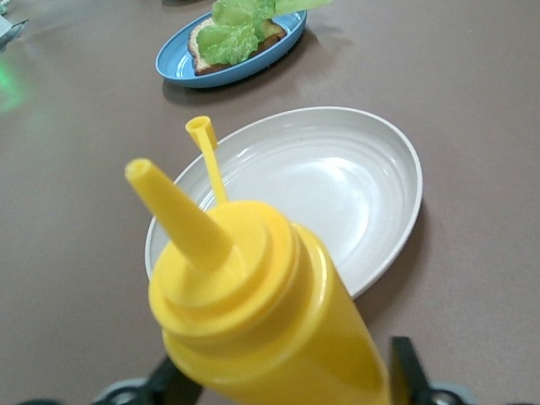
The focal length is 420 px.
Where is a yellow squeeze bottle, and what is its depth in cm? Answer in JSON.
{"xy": [255, 311], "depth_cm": 8.7}
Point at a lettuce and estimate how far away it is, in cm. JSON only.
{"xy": [241, 15], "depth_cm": 50.1}
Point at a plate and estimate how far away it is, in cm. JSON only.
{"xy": [335, 168], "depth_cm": 32.8}
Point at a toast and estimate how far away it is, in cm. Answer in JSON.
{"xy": [201, 68], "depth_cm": 48.0}
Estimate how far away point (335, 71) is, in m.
0.437
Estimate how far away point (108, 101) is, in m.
0.544
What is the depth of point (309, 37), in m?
0.506
